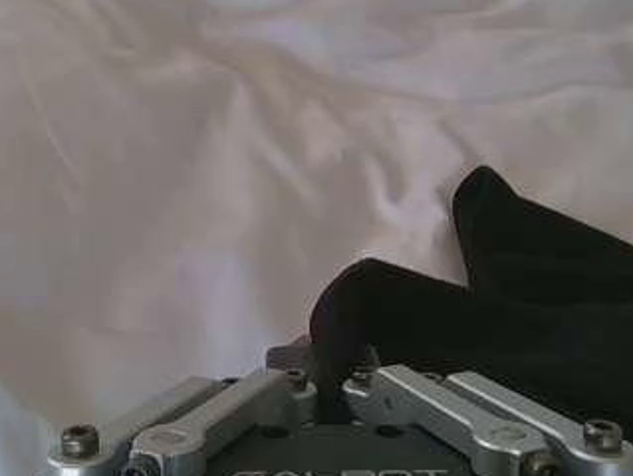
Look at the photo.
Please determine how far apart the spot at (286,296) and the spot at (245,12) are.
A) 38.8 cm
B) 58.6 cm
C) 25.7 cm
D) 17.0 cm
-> C)
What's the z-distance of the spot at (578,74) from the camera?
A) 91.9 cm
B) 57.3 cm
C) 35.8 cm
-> B)
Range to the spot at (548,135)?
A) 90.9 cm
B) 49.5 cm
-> B)
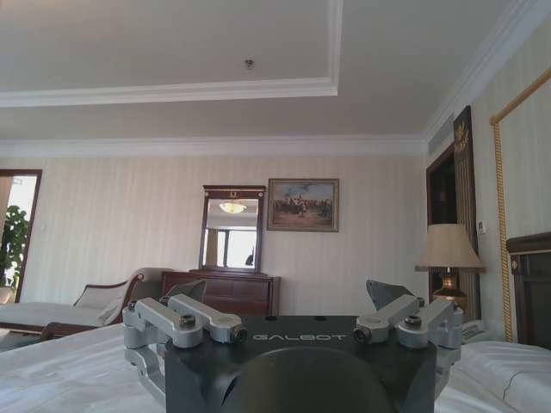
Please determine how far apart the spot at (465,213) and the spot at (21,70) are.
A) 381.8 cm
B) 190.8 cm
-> A)
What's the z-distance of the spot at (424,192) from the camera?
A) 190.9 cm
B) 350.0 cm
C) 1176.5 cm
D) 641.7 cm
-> B)
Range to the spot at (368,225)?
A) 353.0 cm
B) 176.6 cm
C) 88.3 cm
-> A)
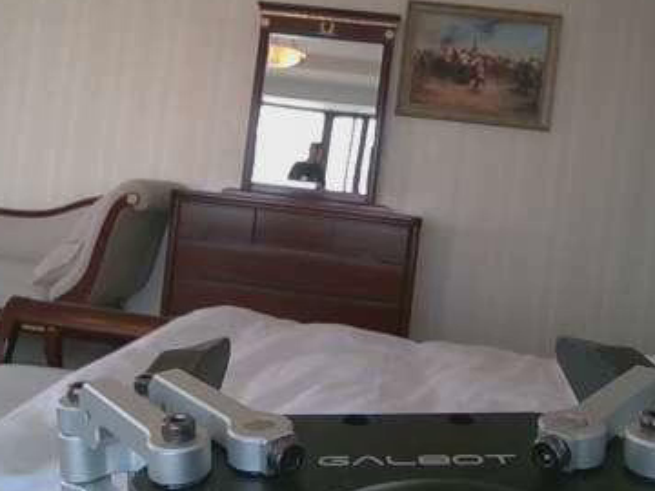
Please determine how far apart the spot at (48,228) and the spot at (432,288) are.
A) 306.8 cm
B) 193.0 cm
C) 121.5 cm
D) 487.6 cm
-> B)
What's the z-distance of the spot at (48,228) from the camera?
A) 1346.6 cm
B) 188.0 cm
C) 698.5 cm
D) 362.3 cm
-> D)
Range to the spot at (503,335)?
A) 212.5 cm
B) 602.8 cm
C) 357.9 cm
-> C)
